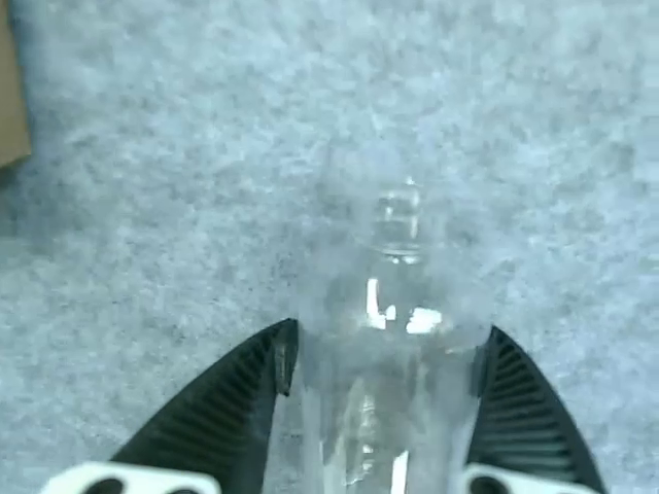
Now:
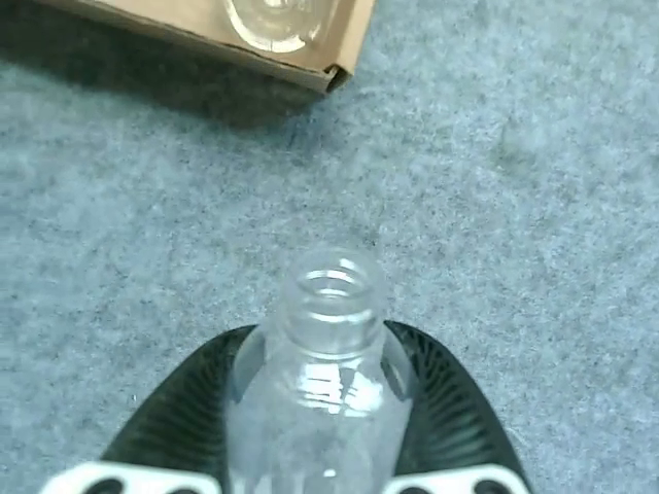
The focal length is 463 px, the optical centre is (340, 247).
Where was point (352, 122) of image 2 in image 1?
[83, 183]
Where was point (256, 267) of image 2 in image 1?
[47, 377]
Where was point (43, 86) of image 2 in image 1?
out of view
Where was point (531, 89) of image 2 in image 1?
[359, 68]
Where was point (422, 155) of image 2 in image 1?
[207, 211]
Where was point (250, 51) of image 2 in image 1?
out of view
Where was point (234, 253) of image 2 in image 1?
[15, 366]
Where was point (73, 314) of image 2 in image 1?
out of view
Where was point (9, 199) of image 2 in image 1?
out of view
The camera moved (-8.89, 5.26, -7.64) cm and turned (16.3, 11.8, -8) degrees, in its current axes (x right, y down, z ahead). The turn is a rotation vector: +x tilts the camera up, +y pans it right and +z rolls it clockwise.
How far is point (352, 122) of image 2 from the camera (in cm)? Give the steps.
Same point in image 1: (83, 183)
Lens distortion: small
Without the rotation = (83, 183) rotated by (-16.3, -11.8, 8) degrees = (-52, 268)
Disparity in x = -52 − 352 = -404 px
Pixels from centre = -52 − 340 = -392 px
Depth = (focal length × move right − pixels from centre × move ahead) / disparity = (463 × (-8.89) − (-392) × (-7.64)) / (-404) = (-4116.07 − 2994.88) / (-404) = -7110.95 / (-404) = 17.6 cm
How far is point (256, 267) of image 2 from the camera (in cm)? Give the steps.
Same point in image 1: (47, 377)
Lens distortion: small
Without the rotation = (47, 377) rotated by (-16.3, -11.8, 8) degrees = (-199, 513)
Disparity in x = -199 − 256 = -455 px
Pixels from centre = -199 − 340 = -539 px
Depth = (focal length × move right − pixels from centre × move ahead) / disparity = (463 × (-8.89) − (-539) × (-7.64)) / (-455) = (-4116.07 − 4117.96) / (-455) = -8234.03 / (-455) = 18.1 cm
